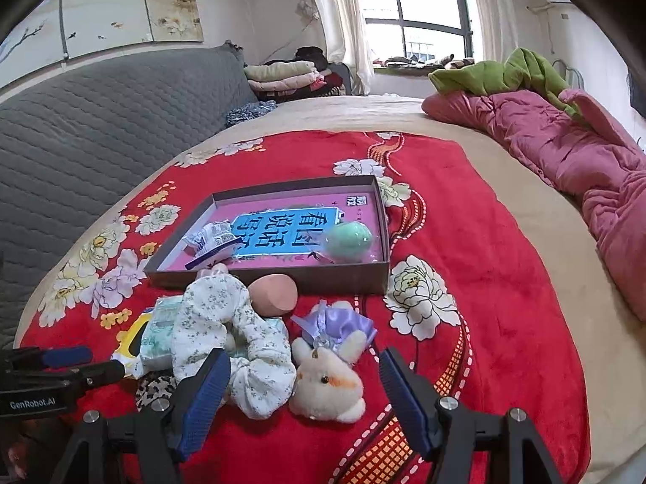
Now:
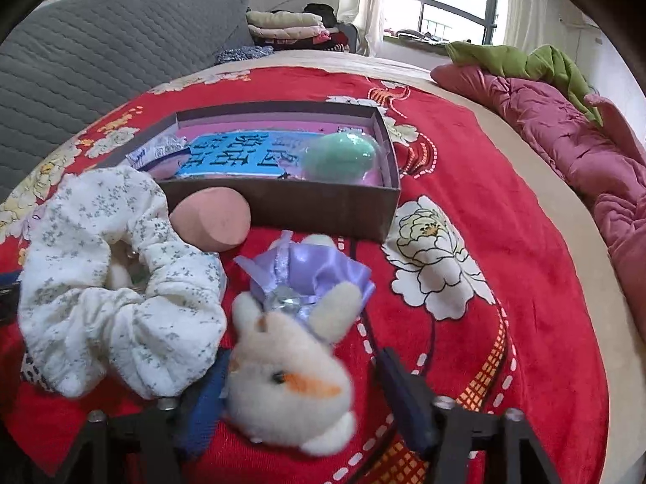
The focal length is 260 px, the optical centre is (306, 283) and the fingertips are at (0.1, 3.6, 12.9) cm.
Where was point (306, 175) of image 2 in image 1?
[328, 253]
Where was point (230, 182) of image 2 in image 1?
[281, 269]
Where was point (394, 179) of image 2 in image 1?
[386, 253]
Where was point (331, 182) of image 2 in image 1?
[345, 264]
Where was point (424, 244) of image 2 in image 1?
[409, 293]
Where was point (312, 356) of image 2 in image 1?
[341, 369]
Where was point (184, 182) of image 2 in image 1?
[247, 268]
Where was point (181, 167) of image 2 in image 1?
[234, 250]
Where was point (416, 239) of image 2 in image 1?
[404, 290]
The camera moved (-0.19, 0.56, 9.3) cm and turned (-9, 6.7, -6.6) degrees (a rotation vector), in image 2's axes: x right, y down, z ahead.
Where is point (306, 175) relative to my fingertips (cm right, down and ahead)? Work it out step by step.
In image 1: (328, 253)
Lens distortion: too large to triangulate
Depth by eye ≈ 17.3 cm
Right of the camera ≈ 0.0 cm
Down from the camera ≈ -7.6 cm
From the fingertips = (right, down, depth) - fingertips = (0.0, -7.6, 17.3) - (0.1, 3.6, 12.9) = (-0.1, -11.2, 4.4) cm
Between the fingers? no
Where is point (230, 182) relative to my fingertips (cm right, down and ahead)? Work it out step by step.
In image 1: (281, 269)
Lens distortion: too large to triangulate
Depth by eye ≈ 14.5 cm
Right of the camera ≈ -4.6 cm
Down from the camera ≈ -6.1 cm
From the fingertips = (right, down, depth) - fingertips = (-4.6, -6.1, 14.5) - (0.1, 3.6, 12.9) = (-4.7, -9.7, 1.6) cm
Between the fingers? no
